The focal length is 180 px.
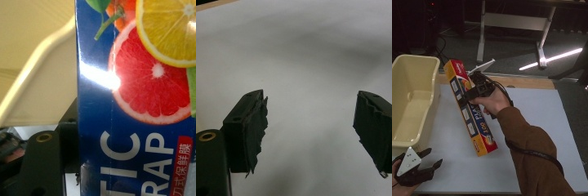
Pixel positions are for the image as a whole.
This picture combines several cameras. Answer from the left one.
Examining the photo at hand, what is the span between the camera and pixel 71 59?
9.46 inches

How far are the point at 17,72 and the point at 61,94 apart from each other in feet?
0.48

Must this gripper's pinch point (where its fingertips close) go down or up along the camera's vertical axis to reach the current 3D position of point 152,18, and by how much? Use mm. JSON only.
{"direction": "up", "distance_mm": 26}

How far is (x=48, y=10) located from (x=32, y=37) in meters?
0.06

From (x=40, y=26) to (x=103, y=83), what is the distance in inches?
13.38

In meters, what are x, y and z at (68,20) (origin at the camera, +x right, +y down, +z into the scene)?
(-0.059, -0.159, 0.370)

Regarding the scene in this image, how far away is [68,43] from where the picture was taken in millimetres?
214

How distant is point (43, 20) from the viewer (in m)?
0.34

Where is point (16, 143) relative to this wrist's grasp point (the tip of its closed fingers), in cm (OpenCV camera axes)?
(-14.1, 6.0, 16.7)

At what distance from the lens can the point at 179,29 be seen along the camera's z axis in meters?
0.04

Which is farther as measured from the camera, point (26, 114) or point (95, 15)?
point (26, 114)

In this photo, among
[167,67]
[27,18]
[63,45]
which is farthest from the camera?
[27,18]

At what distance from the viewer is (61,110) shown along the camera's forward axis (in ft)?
1.03

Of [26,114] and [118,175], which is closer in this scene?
[118,175]

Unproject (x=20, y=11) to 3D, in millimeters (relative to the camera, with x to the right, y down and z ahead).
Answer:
(-128, -143, 311)

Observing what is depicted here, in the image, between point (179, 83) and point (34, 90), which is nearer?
point (179, 83)

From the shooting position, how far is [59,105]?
0.30 metres

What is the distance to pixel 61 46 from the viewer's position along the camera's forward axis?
8.26 inches

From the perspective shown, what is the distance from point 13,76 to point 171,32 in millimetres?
380

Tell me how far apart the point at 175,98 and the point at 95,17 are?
3.0 centimetres

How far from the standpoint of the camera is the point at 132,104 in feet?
0.16

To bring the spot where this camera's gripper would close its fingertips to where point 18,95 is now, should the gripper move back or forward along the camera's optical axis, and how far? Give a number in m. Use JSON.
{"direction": "forward", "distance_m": 0.104}

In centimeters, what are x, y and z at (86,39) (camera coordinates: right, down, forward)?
(-0.3, -1.6, 4.8)

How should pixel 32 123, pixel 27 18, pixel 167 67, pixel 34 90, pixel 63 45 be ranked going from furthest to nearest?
pixel 27 18 > pixel 32 123 > pixel 34 90 > pixel 63 45 > pixel 167 67

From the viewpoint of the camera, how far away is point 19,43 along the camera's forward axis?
34.3cm

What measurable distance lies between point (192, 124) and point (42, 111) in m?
0.26

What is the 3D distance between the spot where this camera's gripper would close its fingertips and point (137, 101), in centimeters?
6.2
